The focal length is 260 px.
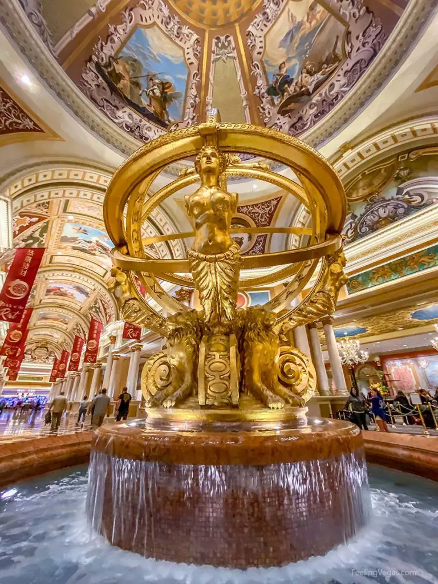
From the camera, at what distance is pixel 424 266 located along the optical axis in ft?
22.1

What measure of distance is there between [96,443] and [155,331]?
3.40 feet

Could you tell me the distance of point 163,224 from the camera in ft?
28.9

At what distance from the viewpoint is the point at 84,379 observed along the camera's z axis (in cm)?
2097

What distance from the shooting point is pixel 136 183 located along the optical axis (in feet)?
7.40

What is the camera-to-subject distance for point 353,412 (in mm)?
5328

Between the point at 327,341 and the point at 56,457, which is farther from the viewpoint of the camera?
the point at 327,341

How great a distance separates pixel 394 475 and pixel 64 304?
20.9 m

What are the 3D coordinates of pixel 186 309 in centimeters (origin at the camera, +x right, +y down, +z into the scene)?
(-30, 16, 240)

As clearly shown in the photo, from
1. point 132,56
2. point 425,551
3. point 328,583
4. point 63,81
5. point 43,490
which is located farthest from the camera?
point 132,56

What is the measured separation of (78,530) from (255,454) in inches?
42.5

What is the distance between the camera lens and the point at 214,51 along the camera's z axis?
8672mm

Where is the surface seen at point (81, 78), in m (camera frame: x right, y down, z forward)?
(-3.45, -5.33, 6.54)

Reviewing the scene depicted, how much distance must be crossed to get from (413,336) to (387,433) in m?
14.6

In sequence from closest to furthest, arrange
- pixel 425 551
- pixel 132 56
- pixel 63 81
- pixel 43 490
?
1. pixel 425 551
2. pixel 43 490
3. pixel 63 81
4. pixel 132 56

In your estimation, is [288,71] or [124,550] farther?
[288,71]

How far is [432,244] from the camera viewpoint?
21.8ft

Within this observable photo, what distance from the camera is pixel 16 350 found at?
33.8 feet

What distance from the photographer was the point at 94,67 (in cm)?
674

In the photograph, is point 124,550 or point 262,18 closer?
point 124,550

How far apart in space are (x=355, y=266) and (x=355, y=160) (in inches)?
118

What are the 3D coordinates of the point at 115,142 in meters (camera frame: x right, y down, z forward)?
(-2.90, -4.17, 7.30)

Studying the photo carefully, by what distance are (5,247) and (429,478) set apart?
25.2ft
